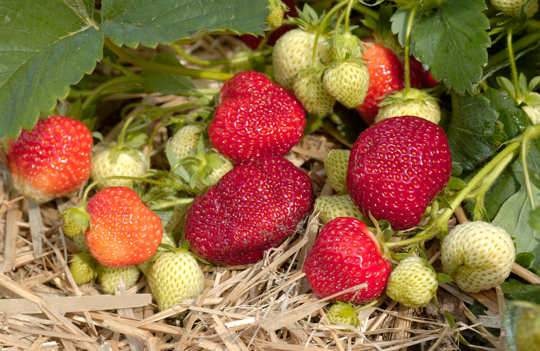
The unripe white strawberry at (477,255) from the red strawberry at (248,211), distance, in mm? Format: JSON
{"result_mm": 83}
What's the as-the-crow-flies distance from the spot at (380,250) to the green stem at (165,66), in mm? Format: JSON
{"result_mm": 123}
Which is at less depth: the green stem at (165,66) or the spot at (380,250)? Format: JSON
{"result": "spot at (380,250)"}
